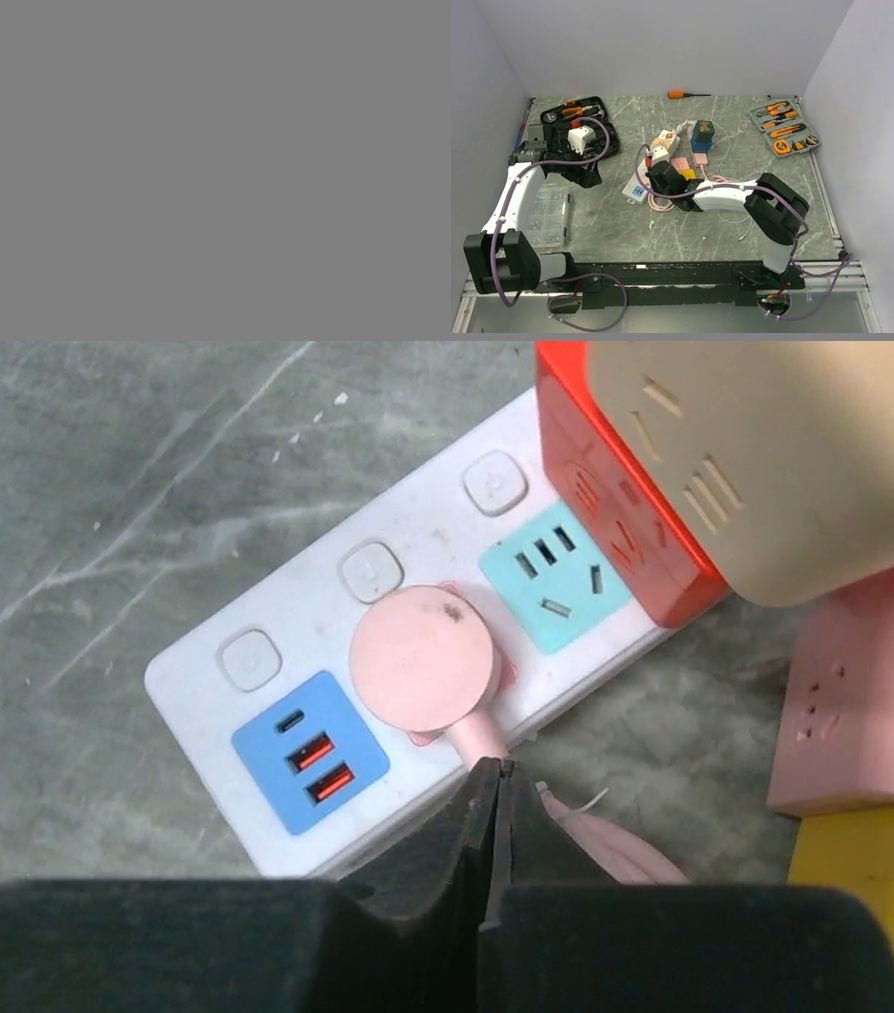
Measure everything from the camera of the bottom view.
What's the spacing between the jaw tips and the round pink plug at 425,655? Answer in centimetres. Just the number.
3.4

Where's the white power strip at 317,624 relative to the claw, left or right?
left

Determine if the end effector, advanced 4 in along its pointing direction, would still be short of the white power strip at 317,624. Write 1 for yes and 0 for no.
0

